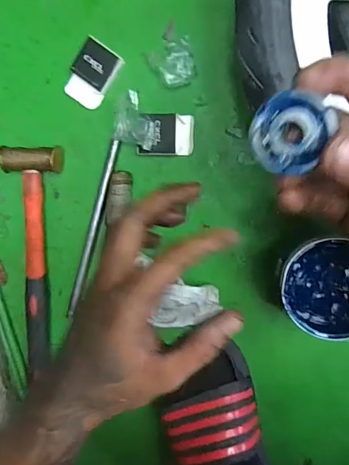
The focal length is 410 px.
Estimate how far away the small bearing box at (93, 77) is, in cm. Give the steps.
Edges: (106, 46), (76, 101)
Actual span ≈ 7.4 cm
Span in pixels = √((106 − 76)² + (101 − 46)²) = 63 px
Depth = focal length × actual span ÷ span in pixels = 410 × 7.4 ÷ 63 = 48.2 cm
